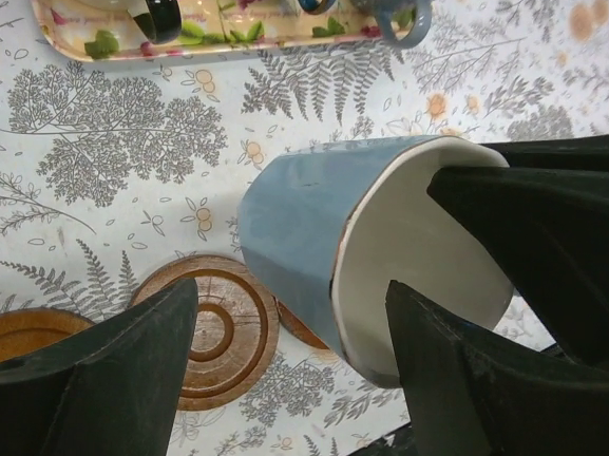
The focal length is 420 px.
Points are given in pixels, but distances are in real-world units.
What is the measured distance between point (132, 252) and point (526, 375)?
25.6 centimetres

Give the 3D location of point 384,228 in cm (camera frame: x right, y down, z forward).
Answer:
(3.4, 0.0, 17.8)

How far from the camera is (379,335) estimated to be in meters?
0.156

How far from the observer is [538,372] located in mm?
71

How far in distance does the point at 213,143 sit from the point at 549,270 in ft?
0.750

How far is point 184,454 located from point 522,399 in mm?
294

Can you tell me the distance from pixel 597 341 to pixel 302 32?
0.281 meters

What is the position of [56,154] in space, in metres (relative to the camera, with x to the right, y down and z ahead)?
(-0.153, -0.045, 0.252)

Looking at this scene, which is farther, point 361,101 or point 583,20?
point 583,20

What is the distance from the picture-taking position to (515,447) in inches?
2.52

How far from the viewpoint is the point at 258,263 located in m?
0.170

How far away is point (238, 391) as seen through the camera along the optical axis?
296 millimetres

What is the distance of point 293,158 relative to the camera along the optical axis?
17.0cm

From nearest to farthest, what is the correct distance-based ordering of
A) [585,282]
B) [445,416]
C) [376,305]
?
[445,416]
[585,282]
[376,305]

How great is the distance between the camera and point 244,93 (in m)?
0.303

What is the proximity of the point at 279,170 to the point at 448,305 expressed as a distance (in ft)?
0.286

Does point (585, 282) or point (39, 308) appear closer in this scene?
point (585, 282)

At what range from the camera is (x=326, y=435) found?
34.3 cm

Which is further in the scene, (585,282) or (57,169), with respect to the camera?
(57,169)

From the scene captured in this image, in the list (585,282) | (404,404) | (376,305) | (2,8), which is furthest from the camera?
(404,404)

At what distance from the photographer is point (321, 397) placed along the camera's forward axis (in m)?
0.339

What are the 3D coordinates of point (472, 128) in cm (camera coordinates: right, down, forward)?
(16.1, -9.6, 40.2)

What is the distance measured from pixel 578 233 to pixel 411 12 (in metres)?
0.309
